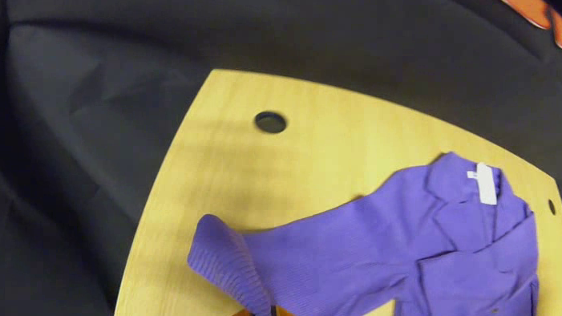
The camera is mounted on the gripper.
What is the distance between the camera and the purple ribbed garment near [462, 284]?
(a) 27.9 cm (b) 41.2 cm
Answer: a
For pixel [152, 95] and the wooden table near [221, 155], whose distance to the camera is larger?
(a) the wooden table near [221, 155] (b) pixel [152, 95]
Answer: b
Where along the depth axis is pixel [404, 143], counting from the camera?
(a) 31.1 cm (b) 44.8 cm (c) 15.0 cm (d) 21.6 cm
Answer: b
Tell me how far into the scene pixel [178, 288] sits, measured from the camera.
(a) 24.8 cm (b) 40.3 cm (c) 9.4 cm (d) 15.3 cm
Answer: a
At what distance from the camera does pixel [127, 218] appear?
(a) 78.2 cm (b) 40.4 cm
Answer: a
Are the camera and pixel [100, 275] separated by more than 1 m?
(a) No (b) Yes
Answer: a
